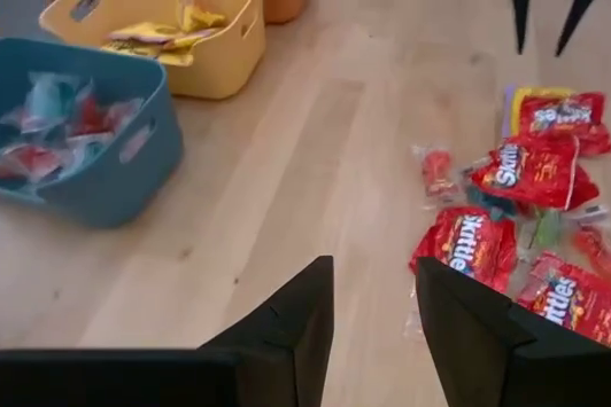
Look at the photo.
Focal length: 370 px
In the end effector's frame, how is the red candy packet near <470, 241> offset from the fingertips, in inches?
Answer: right 3.1 in, down 2.3 in, forward 5.9 in
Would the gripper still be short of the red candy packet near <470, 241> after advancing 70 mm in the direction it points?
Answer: yes
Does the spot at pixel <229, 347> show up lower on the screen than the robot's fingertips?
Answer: yes
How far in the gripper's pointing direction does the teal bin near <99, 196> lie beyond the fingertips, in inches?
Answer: 6.5 in
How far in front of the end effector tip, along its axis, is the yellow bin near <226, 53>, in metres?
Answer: 0.300 m
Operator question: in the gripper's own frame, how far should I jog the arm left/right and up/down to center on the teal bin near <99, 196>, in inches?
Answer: left 7.7 in, down 1.1 in
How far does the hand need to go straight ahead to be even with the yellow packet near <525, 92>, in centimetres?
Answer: 30.9 cm
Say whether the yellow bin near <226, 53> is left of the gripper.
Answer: yes
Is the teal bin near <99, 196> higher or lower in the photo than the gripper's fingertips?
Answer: higher
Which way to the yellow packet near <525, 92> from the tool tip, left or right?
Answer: right
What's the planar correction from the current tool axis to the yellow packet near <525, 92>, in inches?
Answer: right 6.9 in, up 1.6 in
